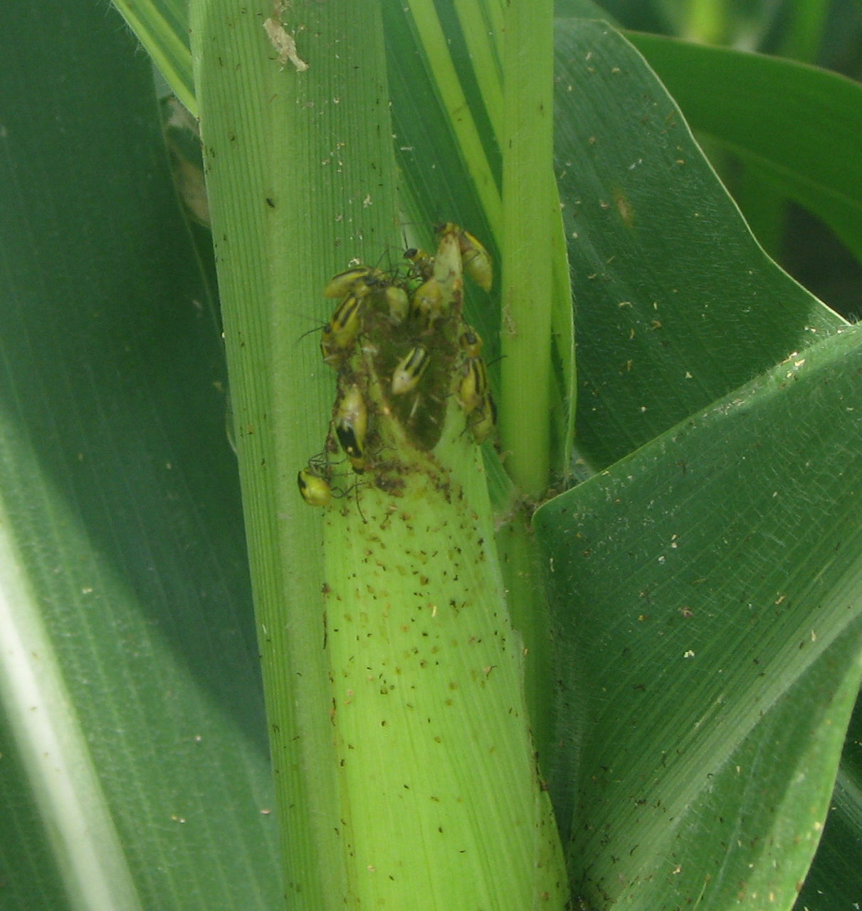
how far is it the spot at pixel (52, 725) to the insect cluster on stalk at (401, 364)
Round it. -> ~0.08 m
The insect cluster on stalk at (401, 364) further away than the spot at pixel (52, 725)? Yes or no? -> no
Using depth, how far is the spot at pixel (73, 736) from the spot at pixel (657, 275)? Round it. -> About 0.09 m apart.
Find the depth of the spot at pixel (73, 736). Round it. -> About 0.16 m.
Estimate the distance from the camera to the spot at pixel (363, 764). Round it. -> I'd say 0.13 m.
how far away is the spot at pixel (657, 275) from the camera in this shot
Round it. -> Somewhere near 0.17 m.
